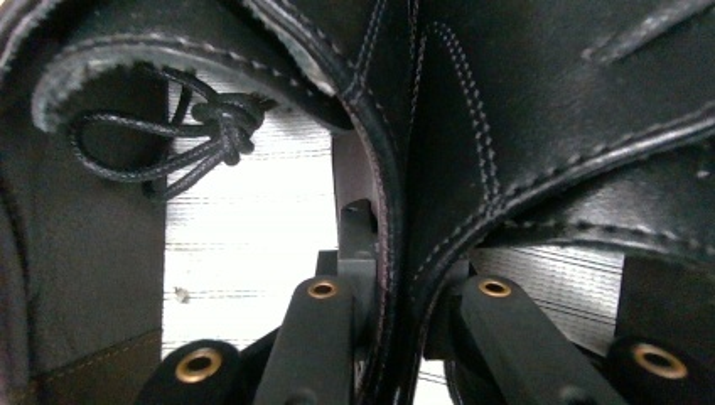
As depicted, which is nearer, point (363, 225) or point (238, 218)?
point (363, 225)

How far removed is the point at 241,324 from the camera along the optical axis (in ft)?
0.658

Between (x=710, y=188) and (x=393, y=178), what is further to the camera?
(x=393, y=178)

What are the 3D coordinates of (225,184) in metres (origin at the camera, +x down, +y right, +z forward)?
(-0.010, -0.072, 0.202)

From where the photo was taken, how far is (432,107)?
0.082 m

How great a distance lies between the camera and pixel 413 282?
7.2cm

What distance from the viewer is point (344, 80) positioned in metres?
0.063

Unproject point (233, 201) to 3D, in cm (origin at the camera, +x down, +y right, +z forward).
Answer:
(0.0, -6.8, 20.1)

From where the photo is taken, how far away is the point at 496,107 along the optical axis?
6.5cm

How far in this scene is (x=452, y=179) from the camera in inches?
2.73

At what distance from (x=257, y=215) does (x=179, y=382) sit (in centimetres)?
15.0

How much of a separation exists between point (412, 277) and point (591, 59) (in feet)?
0.156

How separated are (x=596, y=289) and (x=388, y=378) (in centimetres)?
15.3

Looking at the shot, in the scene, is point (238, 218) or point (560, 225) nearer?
point (560, 225)

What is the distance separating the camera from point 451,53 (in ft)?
0.263

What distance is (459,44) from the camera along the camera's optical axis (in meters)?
0.078

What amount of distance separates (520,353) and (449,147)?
39mm
